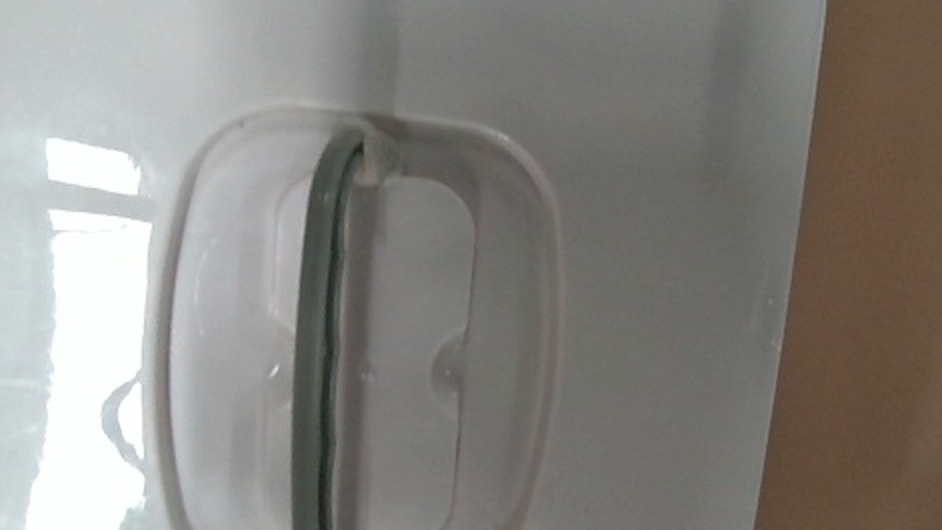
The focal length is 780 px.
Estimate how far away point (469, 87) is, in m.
0.25
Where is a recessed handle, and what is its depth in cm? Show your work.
Position in the image: (337, 383)
Endpoints: (160, 348), (550, 390)
Span in the image = √((550 − 160)² + (390 − 348)²) = 392 px
Real span ≈ 12.7 cm
Depth = focal length × real span ÷ span in the image = 780 × 12.7 ÷ 392 = 25.3 cm
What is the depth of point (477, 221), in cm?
25.4
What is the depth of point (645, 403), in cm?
28.0
